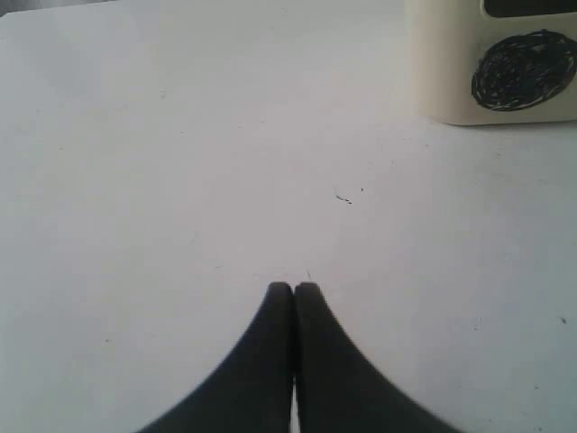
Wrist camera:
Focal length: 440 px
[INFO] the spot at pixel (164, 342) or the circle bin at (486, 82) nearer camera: The spot at pixel (164, 342).
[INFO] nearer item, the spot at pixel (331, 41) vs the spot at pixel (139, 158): The spot at pixel (139, 158).
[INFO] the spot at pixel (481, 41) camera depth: 0.297 metres.
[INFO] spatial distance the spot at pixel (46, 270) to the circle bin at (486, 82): 0.336 metres.
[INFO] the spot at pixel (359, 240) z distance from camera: 0.293 metres.
